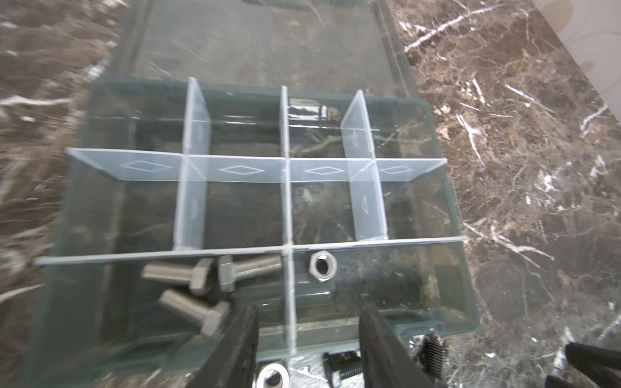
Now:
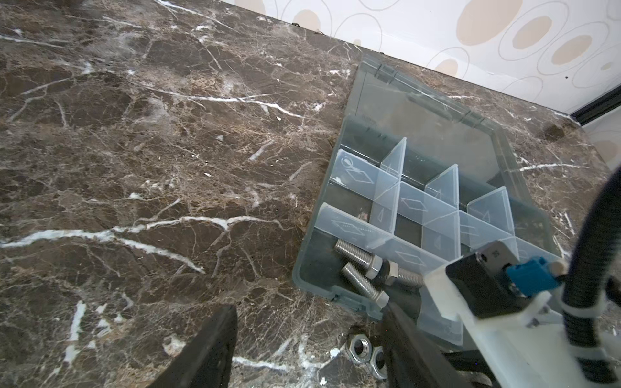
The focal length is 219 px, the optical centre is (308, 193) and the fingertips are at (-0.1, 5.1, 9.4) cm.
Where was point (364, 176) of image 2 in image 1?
[149, 164]
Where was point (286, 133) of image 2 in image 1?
[45, 137]
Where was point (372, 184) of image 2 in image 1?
[170, 168]
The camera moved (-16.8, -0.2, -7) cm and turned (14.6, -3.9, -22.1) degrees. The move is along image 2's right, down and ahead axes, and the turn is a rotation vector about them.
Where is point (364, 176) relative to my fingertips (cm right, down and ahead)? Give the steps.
Same point in image 1: (149, 164)
Lens distortion: small
Without the rotation = (149, 164) rotated by (-14.6, 3.9, 22.1) degrees = (186, 168)
Disparity in x = 186 - 364 = -178 px
Pixels from centre = 186 - 308 = -122 px
Depth = (focal length * move right - pixels from centre * move ahead) / disparity = (219 * (-16.8) - (-122) * (-7)) / (-178) = (-3679.2 - 854) / (-178) = -4533.2 / (-178) = 25.5 cm
Right of the camera ≈ 6.5 cm
Down from the camera ≈ -1.8 cm
From the fingertips = (right, down, depth) - fingertips = (6.5, -1.8, 25.5) - (-0.1, 5.1, 9.4) = (6.6, -6.9, 16.1) cm
Between the fingers? no
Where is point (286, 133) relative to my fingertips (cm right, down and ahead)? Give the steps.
Same point in image 1: (45, 137)
Lens distortion: small
Without the rotation = (45, 137) rotated by (-14.6, 3.9, 22.1) degrees = (120, 116)
Disparity in x = 120 - 286 = -166 px
Pixels from centre = 120 - 308 = -188 px
Depth = (focal length * move right - pixels from centre * move ahead) / disparity = (219 * (-16.8) - (-188) * (-7)) / (-166) = (-3679.2 - 1316) / (-166) = -4995.2 / (-166) = 30.1 cm
Right of the camera ≈ -3.0 cm
Down from the camera ≈ -7.7 cm
From the fingertips = (right, down, depth) - fingertips = (-3.0, -7.7, 30.1) - (-0.1, 5.1, 9.4) = (-2.9, -12.8, 20.7) cm
Between the fingers? no
